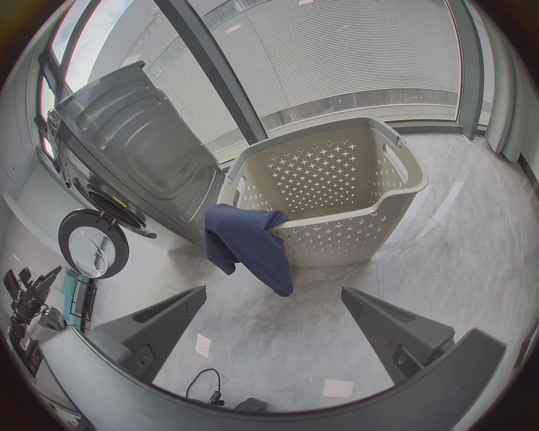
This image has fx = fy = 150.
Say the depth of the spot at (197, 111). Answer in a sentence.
It's 78.4 cm away.
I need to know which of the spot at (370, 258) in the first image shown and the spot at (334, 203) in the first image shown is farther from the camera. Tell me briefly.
The spot at (334, 203) in the first image shown.
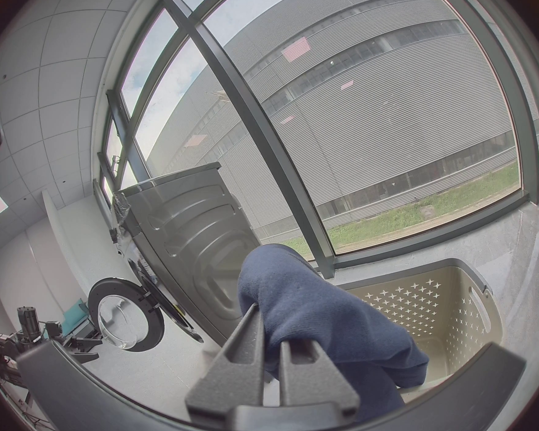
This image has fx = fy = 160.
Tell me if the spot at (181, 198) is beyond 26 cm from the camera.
yes
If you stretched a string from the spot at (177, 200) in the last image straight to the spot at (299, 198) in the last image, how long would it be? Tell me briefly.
Roughly 55.8 cm in a straight line.
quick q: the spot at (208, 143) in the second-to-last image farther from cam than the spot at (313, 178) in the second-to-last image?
yes
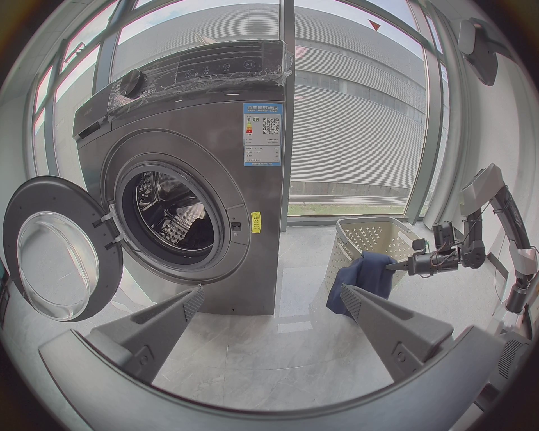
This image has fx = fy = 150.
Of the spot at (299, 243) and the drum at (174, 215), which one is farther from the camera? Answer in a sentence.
The spot at (299, 243) is further away.
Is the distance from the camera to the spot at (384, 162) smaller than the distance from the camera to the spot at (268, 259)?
no
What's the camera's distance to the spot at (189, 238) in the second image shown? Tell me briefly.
Roughly 42.5 cm from the viewpoint.
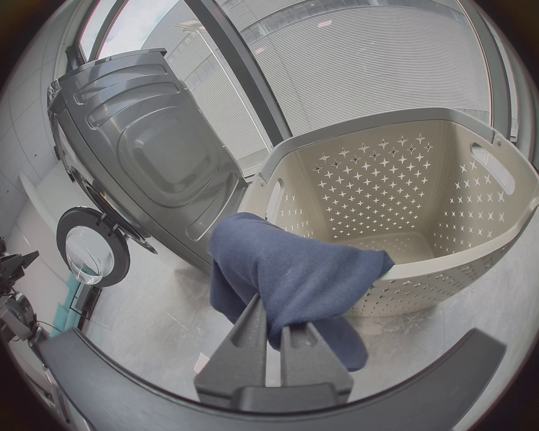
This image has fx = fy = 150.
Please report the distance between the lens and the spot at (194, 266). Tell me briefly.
Estimated at 36.8 cm.
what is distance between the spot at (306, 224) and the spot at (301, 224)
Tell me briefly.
approx 2.8 cm
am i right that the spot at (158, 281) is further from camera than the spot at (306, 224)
yes
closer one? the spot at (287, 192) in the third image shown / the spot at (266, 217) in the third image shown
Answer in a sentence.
I'd say the spot at (266, 217) in the third image shown.
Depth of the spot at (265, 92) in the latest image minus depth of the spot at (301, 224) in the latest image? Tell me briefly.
25.5 cm.
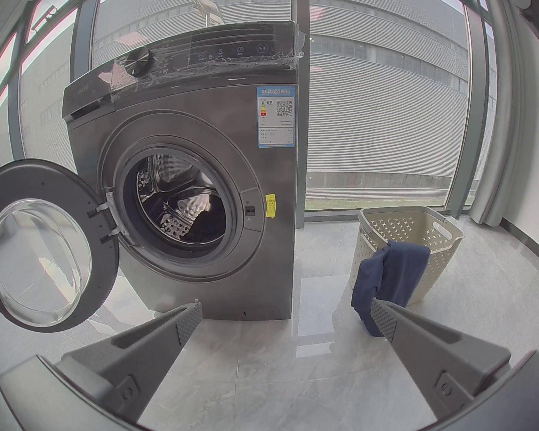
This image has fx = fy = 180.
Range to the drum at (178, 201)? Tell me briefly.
About 67.9 cm.
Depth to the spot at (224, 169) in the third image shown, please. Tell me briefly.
Approximately 25.9 cm.
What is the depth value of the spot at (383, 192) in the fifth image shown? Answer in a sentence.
Its depth is about 121.6 cm.
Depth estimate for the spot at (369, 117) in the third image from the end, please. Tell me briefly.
Looks like 86.4 cm.
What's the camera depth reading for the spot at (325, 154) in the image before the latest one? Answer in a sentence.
That's 26.4 cm.
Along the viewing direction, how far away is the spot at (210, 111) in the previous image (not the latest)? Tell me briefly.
76.1 cm.
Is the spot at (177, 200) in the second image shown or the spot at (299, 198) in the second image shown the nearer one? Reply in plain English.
The spot at (177, 200) in the second image shown, I think.
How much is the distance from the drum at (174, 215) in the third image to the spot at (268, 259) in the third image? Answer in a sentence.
They're about 54.1 cm apart.
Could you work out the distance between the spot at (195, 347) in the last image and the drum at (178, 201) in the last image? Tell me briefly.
roughly 54.8 cm
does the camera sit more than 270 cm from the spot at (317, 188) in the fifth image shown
no
